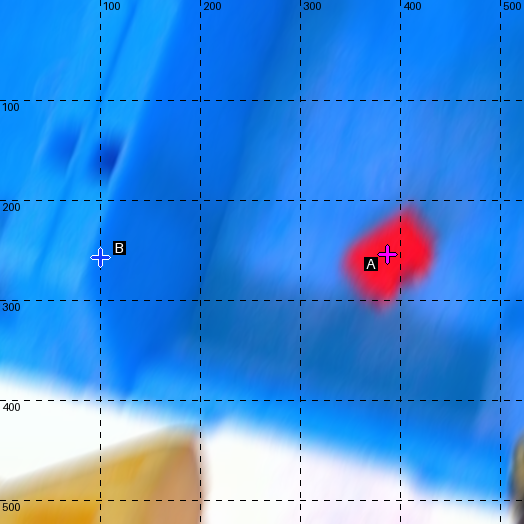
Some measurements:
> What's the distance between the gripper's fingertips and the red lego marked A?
136 mm.
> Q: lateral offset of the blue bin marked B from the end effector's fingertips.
Left by 62 mm.
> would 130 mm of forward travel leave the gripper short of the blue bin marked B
No.
